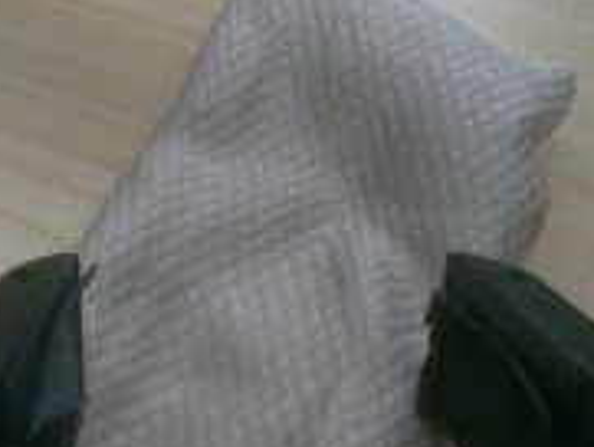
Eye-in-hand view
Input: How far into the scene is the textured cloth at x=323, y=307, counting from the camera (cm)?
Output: 12 centimetres.
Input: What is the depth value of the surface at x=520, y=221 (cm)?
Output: 12 centimetres.
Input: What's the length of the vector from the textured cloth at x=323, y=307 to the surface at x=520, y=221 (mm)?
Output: 34 millimetres.
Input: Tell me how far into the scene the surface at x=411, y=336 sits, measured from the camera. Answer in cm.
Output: 10 centimetres.
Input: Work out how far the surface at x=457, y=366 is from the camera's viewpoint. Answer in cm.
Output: 9 centimetres.
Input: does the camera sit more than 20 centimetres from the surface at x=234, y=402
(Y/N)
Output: N.
